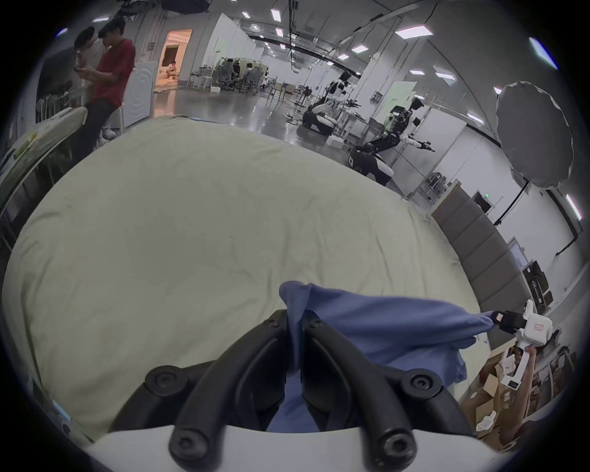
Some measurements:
How far off is point 425,143 from whoever took this picture?
Answer:
around 6.1 feet
Work out how far point 234,113 is from the camera's viewpoint.
Answer:
around 8.5 feet
Estimate the camera's range to point 308,257.
Answer:
around 1.2 feet
Work out how far point 296,116 is from the camera's viewpoint.
Answer:
around 12.4 feet
Report the point-to-point distance between point 234,113 and point 425,143.
Answer:
around 10.7 feet
Tell me the distance from the viewpoint to point 385,177.
Answer:
around 7.7 feet
